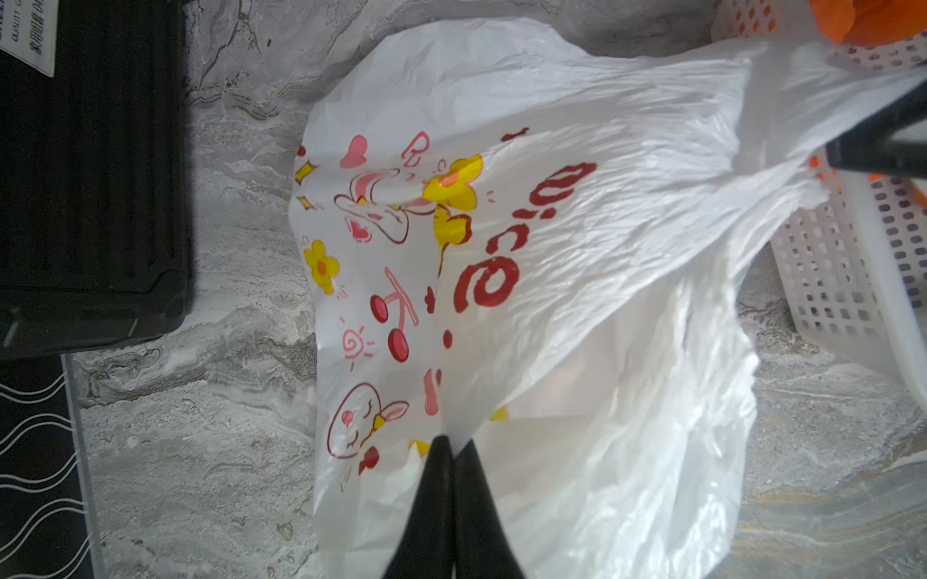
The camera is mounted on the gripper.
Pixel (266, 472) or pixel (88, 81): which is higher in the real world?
pixel (88, 81)
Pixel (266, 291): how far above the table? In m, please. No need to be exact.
0.00
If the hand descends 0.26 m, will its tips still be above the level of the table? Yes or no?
No.
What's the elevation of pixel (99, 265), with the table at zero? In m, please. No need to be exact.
0.09
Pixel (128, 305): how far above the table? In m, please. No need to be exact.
0.07
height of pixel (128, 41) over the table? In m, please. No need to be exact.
0.07
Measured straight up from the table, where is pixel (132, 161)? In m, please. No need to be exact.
0.07
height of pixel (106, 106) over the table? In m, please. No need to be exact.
0.08
